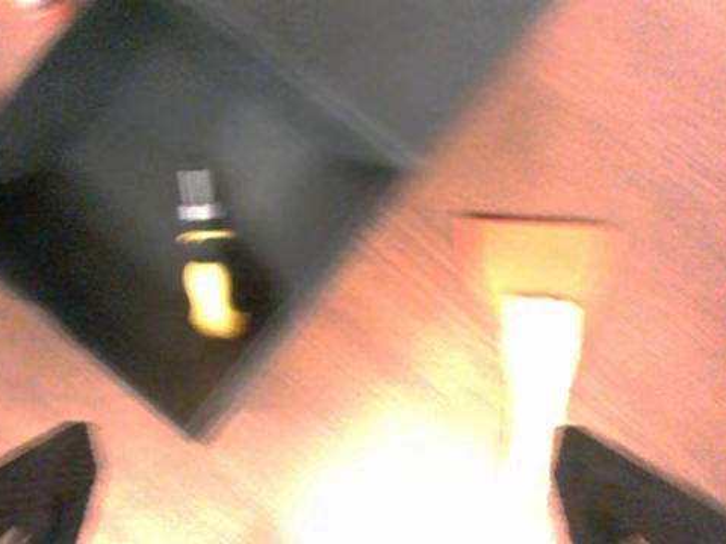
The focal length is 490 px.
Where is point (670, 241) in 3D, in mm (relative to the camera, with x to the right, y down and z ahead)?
(213, -22, 357)

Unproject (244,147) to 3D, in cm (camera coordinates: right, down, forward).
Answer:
(-8.2, -8.6, 33.1)

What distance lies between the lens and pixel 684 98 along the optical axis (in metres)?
0.363

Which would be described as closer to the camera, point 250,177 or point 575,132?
point 250,177

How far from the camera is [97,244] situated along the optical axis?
32.0 centimetres

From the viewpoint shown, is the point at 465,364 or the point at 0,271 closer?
the point at 0,271

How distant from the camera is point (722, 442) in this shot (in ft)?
1.161

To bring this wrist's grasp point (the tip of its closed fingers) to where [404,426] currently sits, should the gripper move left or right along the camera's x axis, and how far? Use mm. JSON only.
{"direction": "right", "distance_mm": 35}

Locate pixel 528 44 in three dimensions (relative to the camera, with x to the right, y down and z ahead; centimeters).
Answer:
(11.7, -16.1, 35.5)

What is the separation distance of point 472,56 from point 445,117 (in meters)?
0.048

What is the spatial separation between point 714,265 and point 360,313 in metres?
0.249

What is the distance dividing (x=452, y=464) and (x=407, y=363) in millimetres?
75

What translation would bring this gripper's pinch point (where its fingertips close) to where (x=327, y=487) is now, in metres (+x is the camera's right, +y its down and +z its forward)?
(-0.016, 0.111, 0.234)

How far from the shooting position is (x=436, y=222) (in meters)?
0.343

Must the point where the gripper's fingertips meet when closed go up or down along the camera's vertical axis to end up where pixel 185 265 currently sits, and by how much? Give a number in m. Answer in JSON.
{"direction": "up", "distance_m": 0.039}

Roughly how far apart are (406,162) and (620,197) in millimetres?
184

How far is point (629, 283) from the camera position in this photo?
1.159ft

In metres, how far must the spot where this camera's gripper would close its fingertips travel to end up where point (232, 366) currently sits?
0.230

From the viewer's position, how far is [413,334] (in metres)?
0.339

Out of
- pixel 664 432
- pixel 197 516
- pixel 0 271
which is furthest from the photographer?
pixel 664 432

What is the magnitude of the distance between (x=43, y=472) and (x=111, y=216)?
0.287 m

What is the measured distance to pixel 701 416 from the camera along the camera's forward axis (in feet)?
1.159

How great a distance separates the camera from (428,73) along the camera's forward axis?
0.348 m

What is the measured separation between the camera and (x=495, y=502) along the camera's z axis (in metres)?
0.338

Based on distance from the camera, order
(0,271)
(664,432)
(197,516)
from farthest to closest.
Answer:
1. (664,432)
2. (197,516)
3. (0,271)

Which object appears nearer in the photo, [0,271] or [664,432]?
[0,271]

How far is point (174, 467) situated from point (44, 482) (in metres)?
0.279
